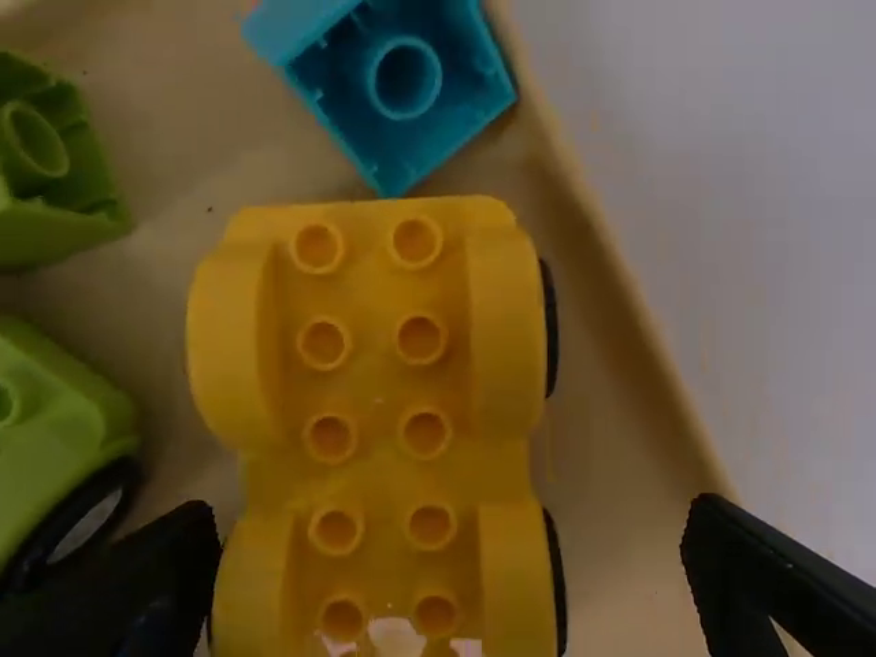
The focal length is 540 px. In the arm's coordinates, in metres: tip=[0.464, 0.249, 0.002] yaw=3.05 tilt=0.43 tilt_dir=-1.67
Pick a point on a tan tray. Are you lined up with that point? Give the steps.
Tan tray: at (208, 137)
Going straight down, the gripper lands at: (452, 527)
Error right in the image ≈ -0.052 m
Error up in the image ≈ 0.077 m
Image right, in the arm's axes = (cos(yaw), sin(yaw)) = (cos(3.05), sin(3.05)) = (-0.996, 0.091)
Image up, in the arm's axes = (-sin(yaw), cos(yaw)) = (-0.091, -0.996)
Move = error right · image right + error up · image up = -0.052 · (-0.996, 0.091) + 0.077 · (-0.091, -0.996) = (0.045, -0.081) m
Target = tip + move = (0.464, 0.249) + (0.045, -0.081) = (0.509, 0.168) m
Length of the move = √(0.045² + (-0.081)²) = 0.093 m
Lined up (within 0.02 m)? 0.093 ≥ 0.02, so no
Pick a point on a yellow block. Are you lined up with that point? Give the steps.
Yellow block: at (370, 341)
Going straight down, the gripper lands at: (452, 527)
Error right in the image ≈ -0.012 m
Error up in the image ≈ 0.034 m
Image right, in the arm's axes = (cos(yaw), sin(yaw)) = (cos(3.05), sin(3.05)) = (-0.996, 0.091)
Image up, in the arm's axes = (-sin(yaw), cos(yaw)) = (-0.091, -0.996)
Move = error right · image right + error up · image up = -0.012 · (-0.996, 0.091) + 0.034 · (-0.091, -0.996) = (0.009, -0.035) m
Target = tip + move = (0.464, 0.249) + (0.009, -0.035) = (0.473, 0.214) m
Length of the move = √(0.009² + (-0.035)²) = 0.036 m
Lined up (within 0.02 m)? 0.036 ≥ 0.02, so no
